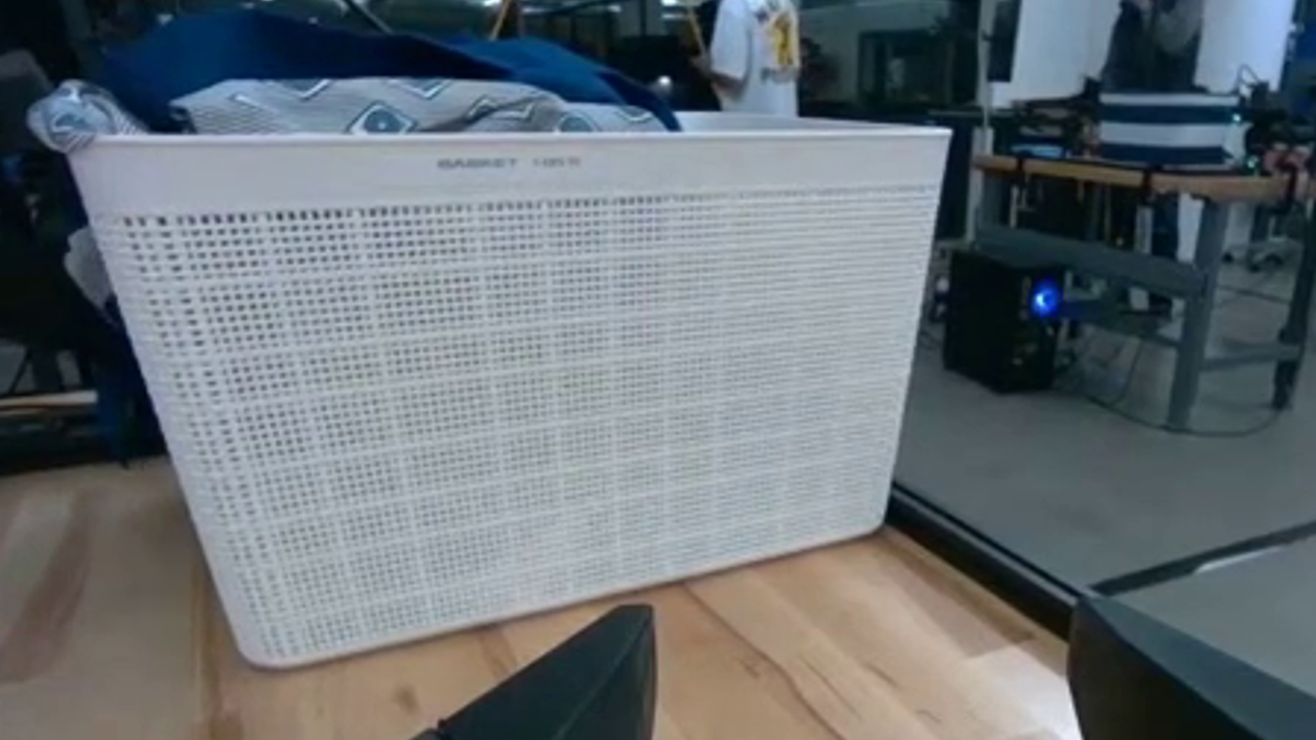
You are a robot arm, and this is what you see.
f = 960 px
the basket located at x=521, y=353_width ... 33.1 centimeters.
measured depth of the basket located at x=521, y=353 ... 39.5 centimeters.
